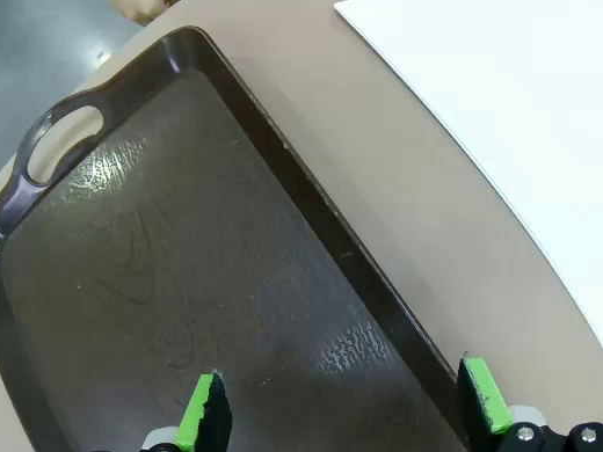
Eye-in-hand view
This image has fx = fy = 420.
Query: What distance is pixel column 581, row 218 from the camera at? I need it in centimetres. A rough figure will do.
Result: 22 centimetres
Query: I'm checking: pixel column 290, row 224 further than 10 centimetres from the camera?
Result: yes
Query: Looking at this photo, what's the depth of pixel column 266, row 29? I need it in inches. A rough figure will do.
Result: 11 inches
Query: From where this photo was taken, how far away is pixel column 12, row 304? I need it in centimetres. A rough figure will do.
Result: 29 centimetres
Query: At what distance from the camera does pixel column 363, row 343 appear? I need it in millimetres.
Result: 228 millimetres
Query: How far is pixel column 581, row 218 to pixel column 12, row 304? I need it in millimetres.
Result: 430 millimetres
